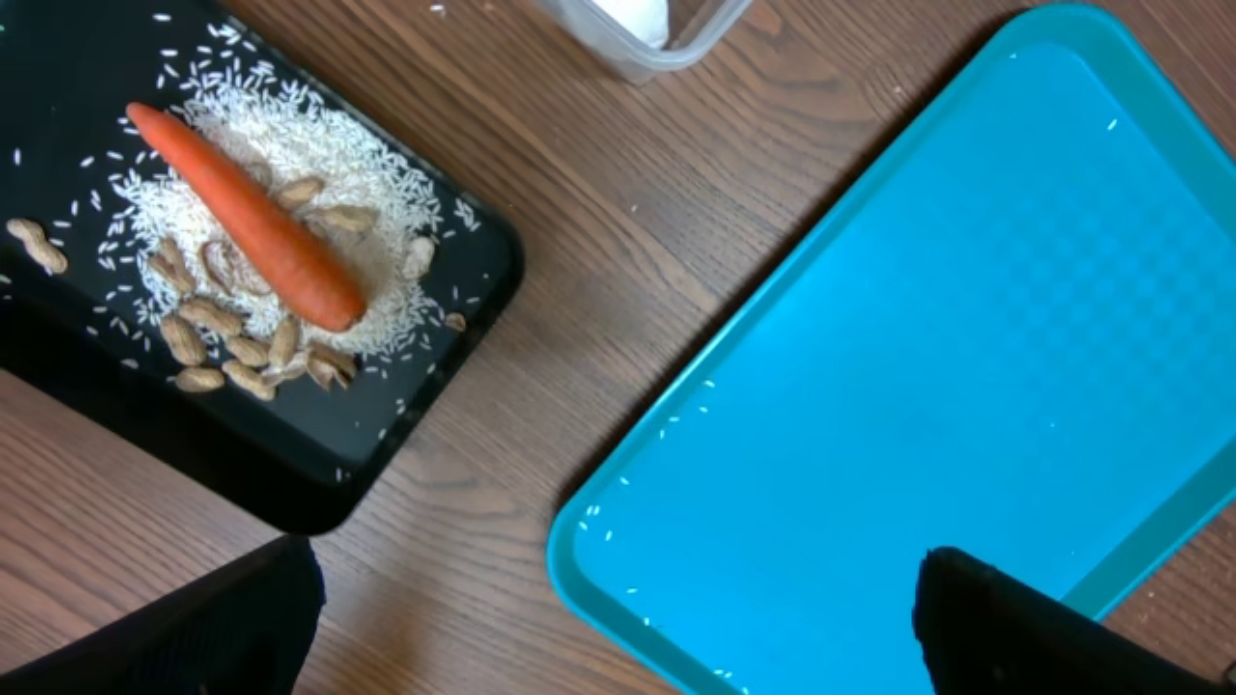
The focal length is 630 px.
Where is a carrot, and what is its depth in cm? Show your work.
Pixel: (311, 280)
Opposite edges: (158, 111), (350, 325)
Span in the image = sqrt((350 - 158)^2 + (325 - 111)^2) = 288 px
Physical span: about 12.9 cm
Depth = focal length * physical span / span in the image = 630 * 12.9 / 288 = 28.2 cm
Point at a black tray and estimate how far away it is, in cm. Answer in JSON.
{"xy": [290, 454], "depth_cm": 32.8}
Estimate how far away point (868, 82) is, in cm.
31.5
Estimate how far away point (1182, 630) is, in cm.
40.6
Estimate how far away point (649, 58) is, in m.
0.277
